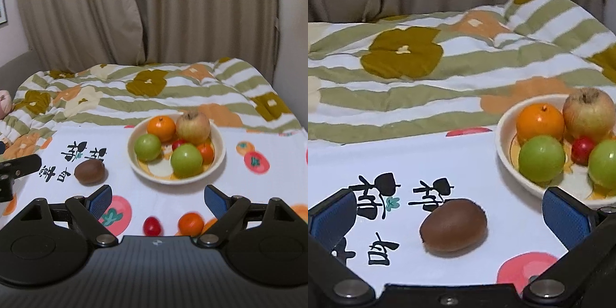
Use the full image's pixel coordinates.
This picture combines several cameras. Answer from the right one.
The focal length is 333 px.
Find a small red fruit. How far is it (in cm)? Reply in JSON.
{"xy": [582, 150], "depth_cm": 37.1}
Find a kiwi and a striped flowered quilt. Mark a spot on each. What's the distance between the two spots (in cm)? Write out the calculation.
Kiwi: at (453, 226), depth ≈ 29.4 cm
Striped flowered quilt: at (374, 85), depth ≈ 90.5 cm
Gap across the image ≈ 28.4 cm
Depth gap = 90.5 − 29.4 = 61.1 cm
Straight-line distance = √(gap across the image² + depth gap²) = √(28.4² + 61.1²) = 67.4 cm
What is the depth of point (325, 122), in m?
0.785
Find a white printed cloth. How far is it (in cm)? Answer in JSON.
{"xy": [463, 165], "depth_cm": 40.3}
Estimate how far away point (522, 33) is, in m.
1.171
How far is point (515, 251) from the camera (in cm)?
30.1
